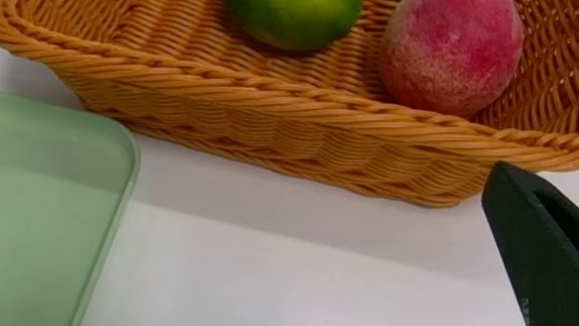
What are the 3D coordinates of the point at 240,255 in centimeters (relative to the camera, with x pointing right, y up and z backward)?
(-2.6, -4.8, -33.4)

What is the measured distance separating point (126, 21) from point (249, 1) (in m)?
0.09

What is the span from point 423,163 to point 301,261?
7.7 centimetres

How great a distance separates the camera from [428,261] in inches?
13.84

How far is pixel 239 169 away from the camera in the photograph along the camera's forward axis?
37.0 centimetres

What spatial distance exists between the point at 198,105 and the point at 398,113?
93 mm

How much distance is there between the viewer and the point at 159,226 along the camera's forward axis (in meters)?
0.34

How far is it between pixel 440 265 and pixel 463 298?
0.066 ft

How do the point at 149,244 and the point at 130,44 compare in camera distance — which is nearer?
the point at 149,244

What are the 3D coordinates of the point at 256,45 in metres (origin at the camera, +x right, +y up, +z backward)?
(-0.022, 0.073, -0.422)

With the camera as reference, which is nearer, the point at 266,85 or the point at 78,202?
the point at 266,85

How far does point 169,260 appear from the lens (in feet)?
1.06

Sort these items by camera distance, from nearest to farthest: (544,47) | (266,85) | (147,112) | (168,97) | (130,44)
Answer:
(266,85) < (168,97) < (147,112) < (544,47) < (130,44)

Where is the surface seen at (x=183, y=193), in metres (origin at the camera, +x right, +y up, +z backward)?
(-0.058, -0.016, -0.353)

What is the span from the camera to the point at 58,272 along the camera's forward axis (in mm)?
306

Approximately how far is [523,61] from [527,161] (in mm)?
123

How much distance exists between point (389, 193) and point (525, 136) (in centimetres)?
8.9

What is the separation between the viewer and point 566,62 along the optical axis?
13.83 inches

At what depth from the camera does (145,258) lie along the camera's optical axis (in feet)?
1.06

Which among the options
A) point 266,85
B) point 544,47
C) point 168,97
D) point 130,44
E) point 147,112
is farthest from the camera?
point 130,44

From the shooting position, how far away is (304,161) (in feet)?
1.18

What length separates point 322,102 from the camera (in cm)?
29.0

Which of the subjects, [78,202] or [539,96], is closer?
[78,202]
